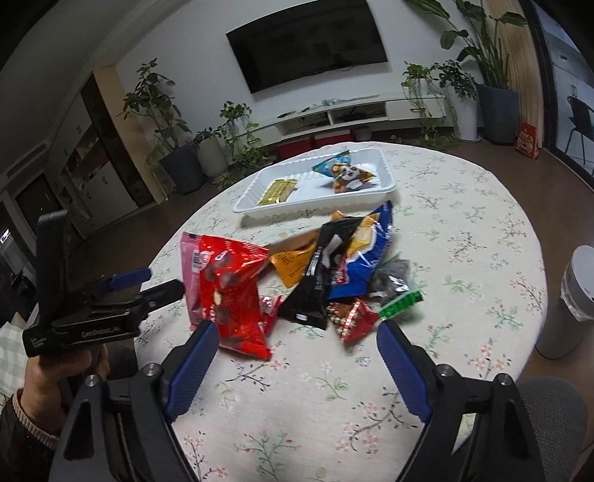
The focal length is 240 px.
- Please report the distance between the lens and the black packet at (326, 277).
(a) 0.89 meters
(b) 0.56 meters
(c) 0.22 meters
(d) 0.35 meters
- (c) 0.22 meters
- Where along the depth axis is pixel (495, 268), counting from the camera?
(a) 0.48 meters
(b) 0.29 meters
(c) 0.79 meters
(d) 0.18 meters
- (d) 0.18 meters
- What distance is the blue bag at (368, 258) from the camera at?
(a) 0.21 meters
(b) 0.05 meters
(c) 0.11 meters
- (a) 0.21 meters
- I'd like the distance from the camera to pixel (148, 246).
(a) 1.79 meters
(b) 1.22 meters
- (a) 1.79 meters
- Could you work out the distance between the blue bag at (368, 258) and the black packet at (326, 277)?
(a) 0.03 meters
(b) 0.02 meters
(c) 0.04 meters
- (c) 0.04 meters
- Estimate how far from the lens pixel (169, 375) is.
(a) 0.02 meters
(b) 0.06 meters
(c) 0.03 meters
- (b) 0.06 meters
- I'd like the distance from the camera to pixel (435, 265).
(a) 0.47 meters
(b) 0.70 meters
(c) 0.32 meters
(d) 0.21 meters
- (d) 0.21 meters
